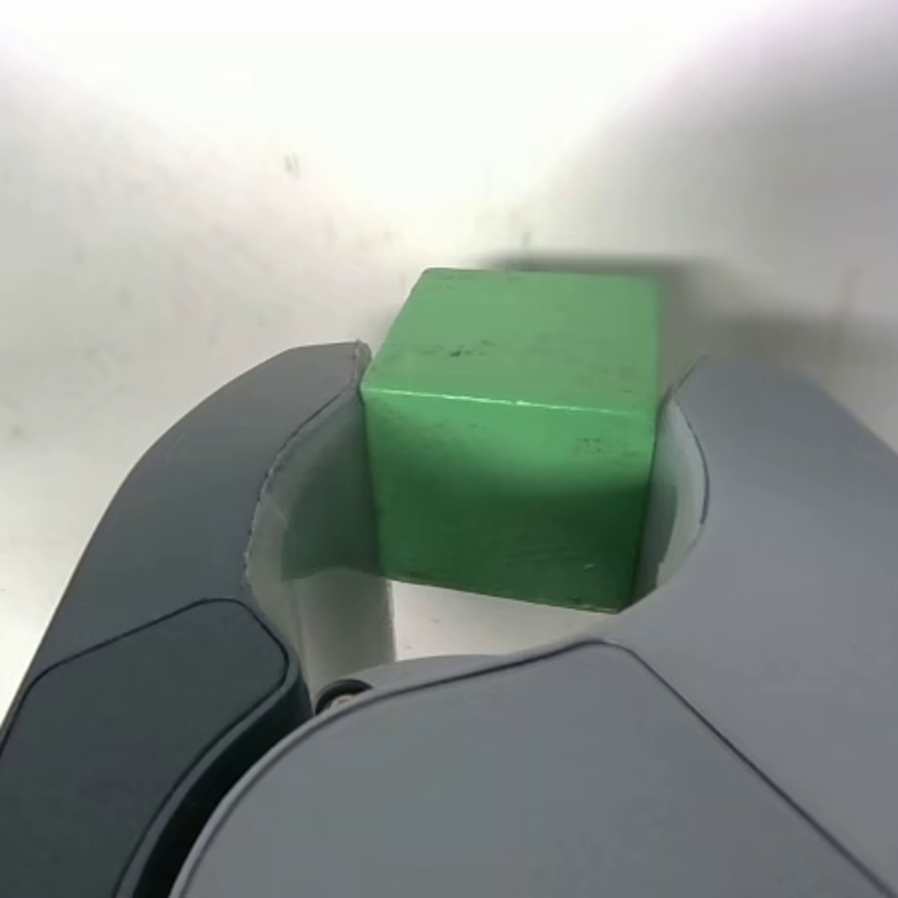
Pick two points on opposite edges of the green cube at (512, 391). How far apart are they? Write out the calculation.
True size ≈ 5.3 cm
Endpoints: (506, 596), (516, 271)
Apparent size = sqrt((516 - 506)^2 + (596 - 271)^2) = 325 px
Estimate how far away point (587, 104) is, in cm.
14.5
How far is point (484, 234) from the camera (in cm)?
16.4
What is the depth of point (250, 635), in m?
0.072
